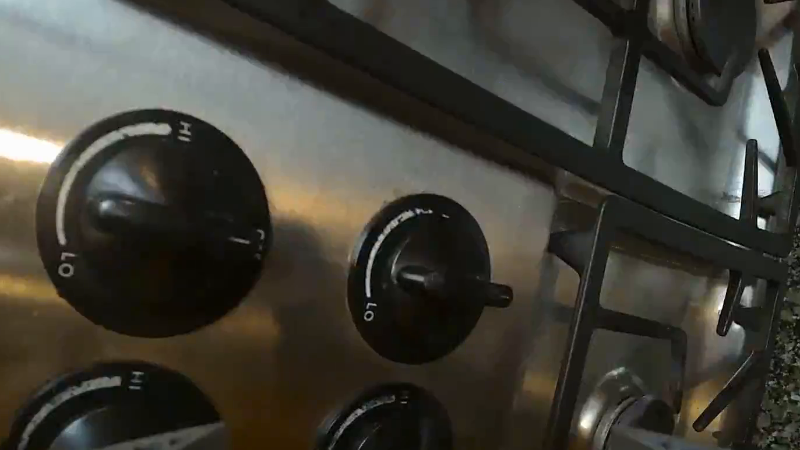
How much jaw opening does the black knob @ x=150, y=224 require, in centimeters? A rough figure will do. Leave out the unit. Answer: 7
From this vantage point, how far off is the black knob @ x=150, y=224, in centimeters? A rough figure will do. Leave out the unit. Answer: 14
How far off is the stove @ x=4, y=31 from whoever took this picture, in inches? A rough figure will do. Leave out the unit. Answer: 5
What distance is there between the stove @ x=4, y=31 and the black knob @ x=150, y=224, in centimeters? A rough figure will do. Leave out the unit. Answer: 7
